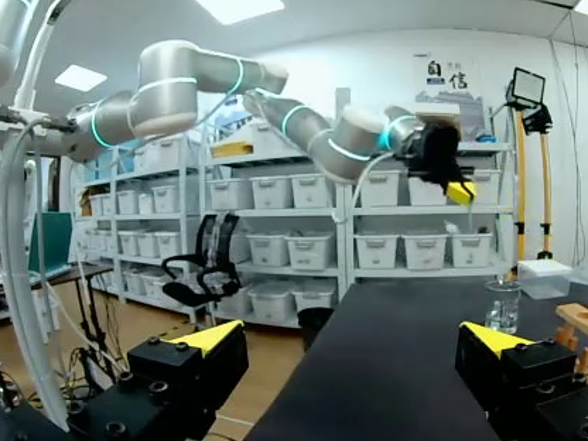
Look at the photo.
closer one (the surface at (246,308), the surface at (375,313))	surface at (375,313)
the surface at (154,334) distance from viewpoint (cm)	217
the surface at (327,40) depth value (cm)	249
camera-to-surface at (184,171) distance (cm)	243
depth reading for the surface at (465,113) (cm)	206
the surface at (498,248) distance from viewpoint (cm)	192
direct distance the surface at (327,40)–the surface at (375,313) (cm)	272
